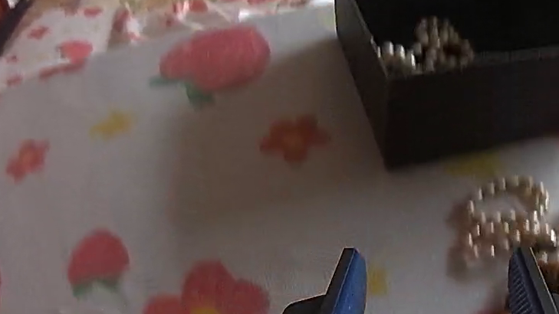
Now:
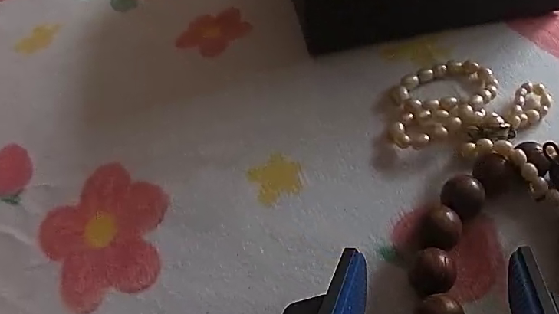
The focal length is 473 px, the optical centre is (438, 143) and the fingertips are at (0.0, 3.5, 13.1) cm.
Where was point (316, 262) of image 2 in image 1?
out of view
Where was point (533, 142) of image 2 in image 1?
out of view
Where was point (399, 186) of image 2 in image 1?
[471, 292]
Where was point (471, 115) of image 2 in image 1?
[529, 229]
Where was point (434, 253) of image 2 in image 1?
out of view
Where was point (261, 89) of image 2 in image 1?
[345, 200]
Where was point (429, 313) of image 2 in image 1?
out of view
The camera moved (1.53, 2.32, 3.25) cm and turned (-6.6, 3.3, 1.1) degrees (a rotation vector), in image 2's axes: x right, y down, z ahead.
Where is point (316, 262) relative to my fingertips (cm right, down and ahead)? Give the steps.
Match in image 1: out of view, so can't triangulate
Estimated depth ≈ 13.3 cm
Right of the camera ≈ -3.6 cm
Down from the camera ≈ 3.5 cm
From the fingertips = (right, down, depth) − fingertips = (-3.6, 3.5, 13.3) − (0.0, 3.5, 13.1) = (-3.6, 0.0, 0.2) cm
Is that point where the fingertips would close? maybe
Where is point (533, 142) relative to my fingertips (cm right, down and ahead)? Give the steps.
Match in image 1: out of view, so can't triangulate
Estimated depth ≈ 15.5 cm
Right of the camera = (x − centre x) × depth / focal length = (533 − 438) × 15.5 / 473 = 3.1 cm
Down from the camera = (y − centre y) × depth / focal length = (142 − 143) × 15.5 / 473 = 0.0 cm
From the fingertips = (right, down, depth) − fingertips = (3.1, 0.0, 15.5) − (0.0, 3.5, 13.1) = (3.1, -3.5, 2.4) cm
Is that point where the fingertips would close? no
